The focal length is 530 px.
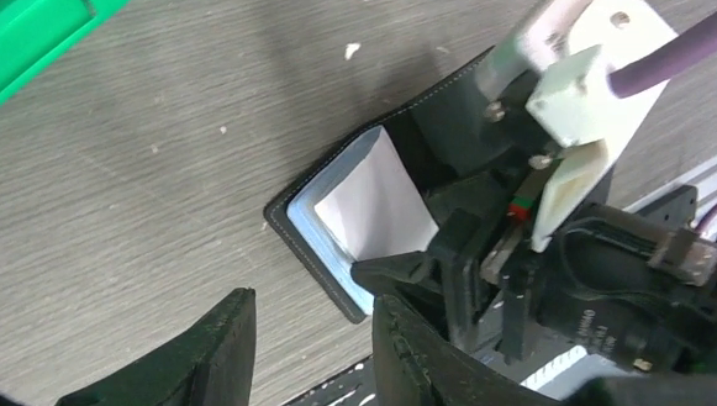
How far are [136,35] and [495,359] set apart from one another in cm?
34.0

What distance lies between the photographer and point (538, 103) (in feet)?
0.524

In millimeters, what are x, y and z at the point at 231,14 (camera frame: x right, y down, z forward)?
(-60, -88, 250)

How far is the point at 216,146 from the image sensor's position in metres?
0.261

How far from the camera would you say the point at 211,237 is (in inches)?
10.62

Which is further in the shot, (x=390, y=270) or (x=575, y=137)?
(x=390, y=270)

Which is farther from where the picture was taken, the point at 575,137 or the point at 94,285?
the point at 94,285

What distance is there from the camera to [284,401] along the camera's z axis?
12.63 inches

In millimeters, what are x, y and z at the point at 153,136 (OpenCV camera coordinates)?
(-95, -31, 242)

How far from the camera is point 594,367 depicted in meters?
0.513

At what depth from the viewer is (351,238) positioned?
0.294m

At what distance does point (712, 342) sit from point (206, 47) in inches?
9.18

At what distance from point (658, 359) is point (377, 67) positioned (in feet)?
0.642

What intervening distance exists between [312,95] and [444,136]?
0.085m

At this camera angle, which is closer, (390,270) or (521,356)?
(521,356)

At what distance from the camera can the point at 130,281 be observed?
25.1 centimetres

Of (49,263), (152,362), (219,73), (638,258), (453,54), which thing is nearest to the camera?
(152,362)

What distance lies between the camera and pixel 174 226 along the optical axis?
25.7cm

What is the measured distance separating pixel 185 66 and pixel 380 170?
0.116 meters

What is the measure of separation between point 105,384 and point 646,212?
50.3cm

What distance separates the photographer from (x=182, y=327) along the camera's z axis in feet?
0.891

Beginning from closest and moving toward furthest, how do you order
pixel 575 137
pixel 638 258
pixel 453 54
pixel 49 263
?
pixel 575 137, pixel 638 258, pixel 49 263, pixel 453 54

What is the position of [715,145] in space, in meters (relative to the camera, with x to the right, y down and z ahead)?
(0.342, -0.055, 0.539)
